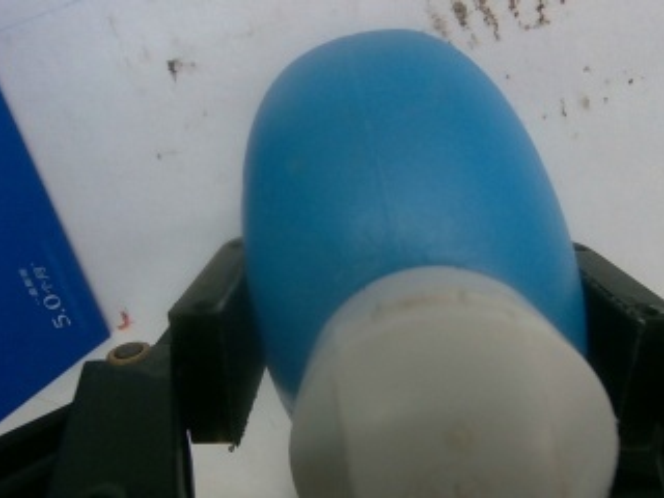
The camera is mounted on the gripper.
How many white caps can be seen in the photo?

There is one white cap.

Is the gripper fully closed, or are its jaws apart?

Jaws apart

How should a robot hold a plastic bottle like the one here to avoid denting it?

Gently, with light, even pressure

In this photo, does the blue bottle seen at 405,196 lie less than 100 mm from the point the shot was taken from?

yes

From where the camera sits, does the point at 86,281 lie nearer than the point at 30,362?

no

